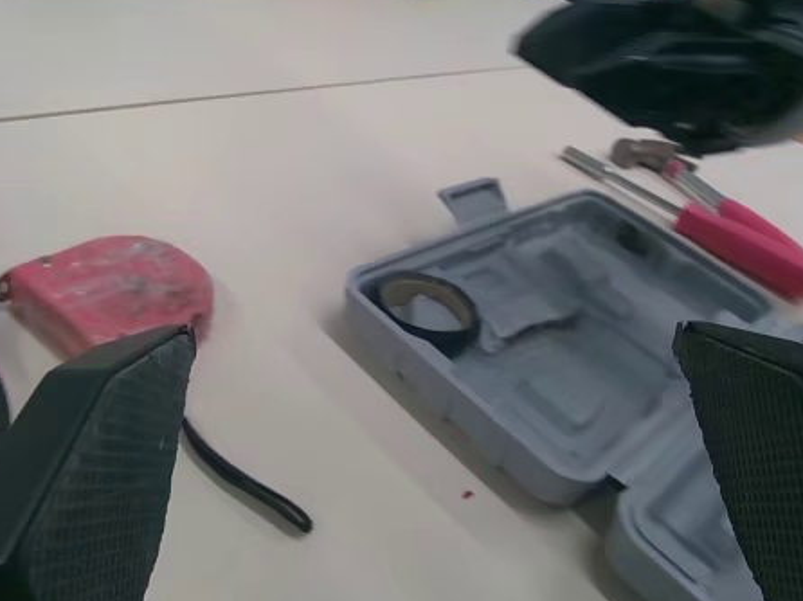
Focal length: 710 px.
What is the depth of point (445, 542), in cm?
21.1
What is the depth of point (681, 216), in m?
0.433
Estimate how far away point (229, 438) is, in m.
0.222
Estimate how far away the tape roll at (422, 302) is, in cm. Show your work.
Actual size ≈ 4.5 cm
Opposite edges: (382, 277), (478, 338)
Apparent size = √((478 - 382)² + (338 - 277)²) = 114 px
Depth = focal length · actual size / apparent size = 710 · 4.5 / 114 = 28.0 cm
